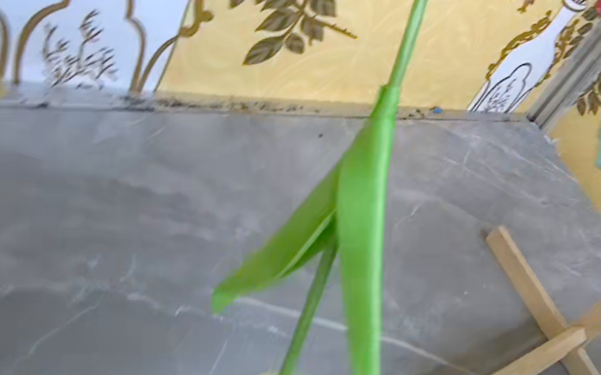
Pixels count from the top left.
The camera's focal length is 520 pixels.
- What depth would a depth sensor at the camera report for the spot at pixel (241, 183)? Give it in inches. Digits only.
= 19.2
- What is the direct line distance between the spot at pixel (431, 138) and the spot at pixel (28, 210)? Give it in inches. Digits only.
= 16.2
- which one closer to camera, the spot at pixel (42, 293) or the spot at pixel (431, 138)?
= spot at pixel (42, 293)
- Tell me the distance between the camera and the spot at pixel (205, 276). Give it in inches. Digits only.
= 16.5
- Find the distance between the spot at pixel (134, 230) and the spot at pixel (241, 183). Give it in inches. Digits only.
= 3.7
